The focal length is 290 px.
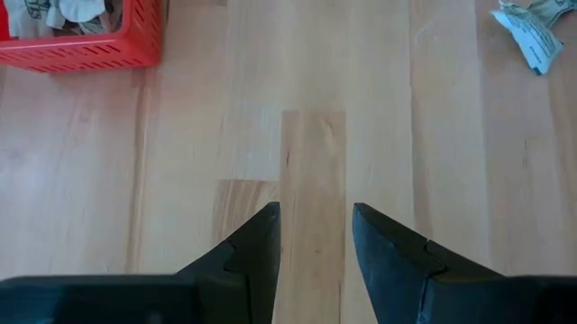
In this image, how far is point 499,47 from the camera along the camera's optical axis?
19.7cm

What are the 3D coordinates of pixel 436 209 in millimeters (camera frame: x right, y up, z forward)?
(93, -29, 186)

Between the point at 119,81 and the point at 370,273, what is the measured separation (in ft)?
0.697

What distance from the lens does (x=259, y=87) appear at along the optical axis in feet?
0.665

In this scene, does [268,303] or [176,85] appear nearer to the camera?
[268,303]

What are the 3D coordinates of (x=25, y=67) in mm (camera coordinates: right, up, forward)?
(-176, 64, 192)

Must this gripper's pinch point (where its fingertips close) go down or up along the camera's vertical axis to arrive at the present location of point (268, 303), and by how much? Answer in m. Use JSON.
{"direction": "down", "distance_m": 0.020}

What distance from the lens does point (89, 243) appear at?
19.5cm

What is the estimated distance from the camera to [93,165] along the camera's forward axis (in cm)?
20.2

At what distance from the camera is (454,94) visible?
19.4 cm

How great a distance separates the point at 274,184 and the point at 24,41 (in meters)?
0.159

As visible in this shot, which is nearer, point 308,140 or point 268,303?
point 268,303

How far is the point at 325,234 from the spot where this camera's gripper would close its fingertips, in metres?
0.083

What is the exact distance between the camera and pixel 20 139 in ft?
0.681

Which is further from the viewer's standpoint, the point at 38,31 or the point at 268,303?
the point at 38,31

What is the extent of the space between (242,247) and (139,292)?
0.119ft

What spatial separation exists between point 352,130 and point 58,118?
209 millimetres

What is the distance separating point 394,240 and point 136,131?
0.627 ft

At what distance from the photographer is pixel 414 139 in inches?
7.56

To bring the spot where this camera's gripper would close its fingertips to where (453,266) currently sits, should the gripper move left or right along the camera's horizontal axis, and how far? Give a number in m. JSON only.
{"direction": "right", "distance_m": 0.024}

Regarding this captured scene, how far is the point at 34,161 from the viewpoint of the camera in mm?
205

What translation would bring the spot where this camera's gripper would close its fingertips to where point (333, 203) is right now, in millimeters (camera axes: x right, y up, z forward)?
(17, -6, 80)

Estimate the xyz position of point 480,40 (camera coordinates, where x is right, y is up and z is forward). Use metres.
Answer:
(0.130, 0.086, 0.198)

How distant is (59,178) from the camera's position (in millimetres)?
202

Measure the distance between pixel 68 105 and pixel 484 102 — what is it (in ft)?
0.951
